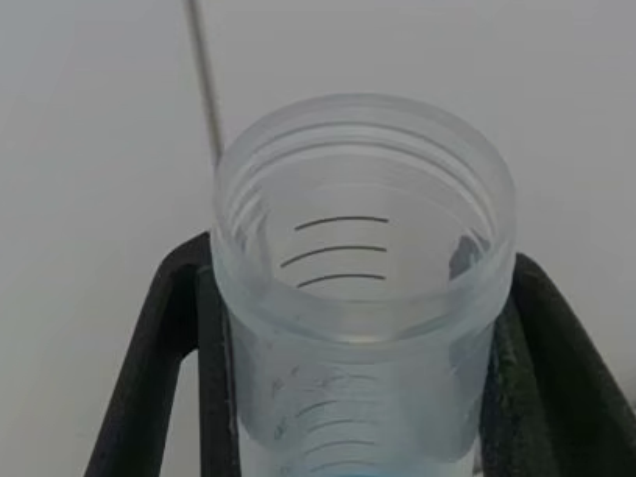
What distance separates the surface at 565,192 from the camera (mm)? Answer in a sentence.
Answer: The photo places the surface at 565,192 at a depth of 452 mm.
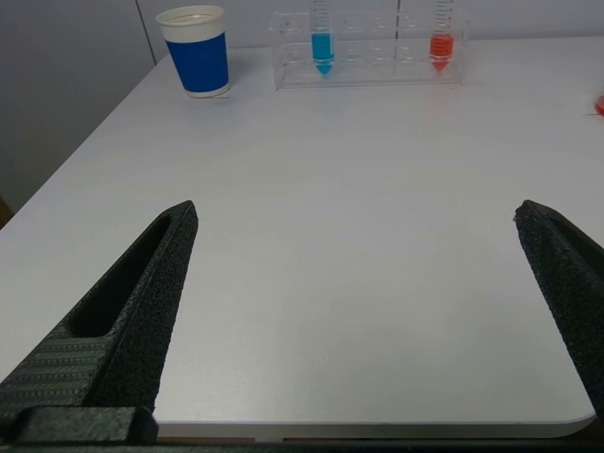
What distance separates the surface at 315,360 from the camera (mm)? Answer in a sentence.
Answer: The photo places the surface at 315,360 at a depth of 231 mm.
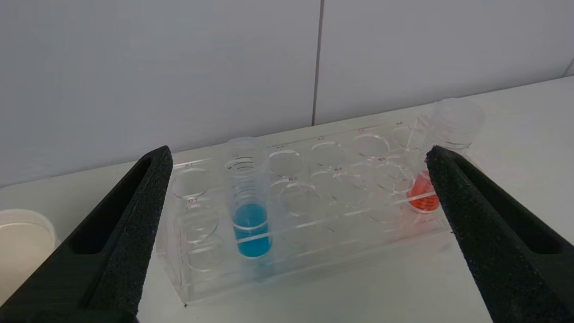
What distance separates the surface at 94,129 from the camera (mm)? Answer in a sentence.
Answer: The photo places the surface at 94,129 at a depth of 328 mm.
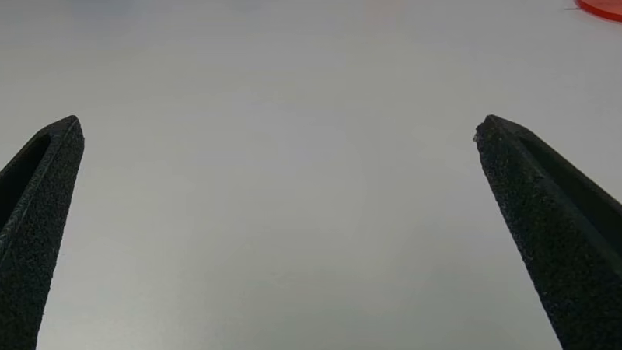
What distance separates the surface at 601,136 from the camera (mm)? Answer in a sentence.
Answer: The photo places the surface at 601,136 at a depth of 337 mm.
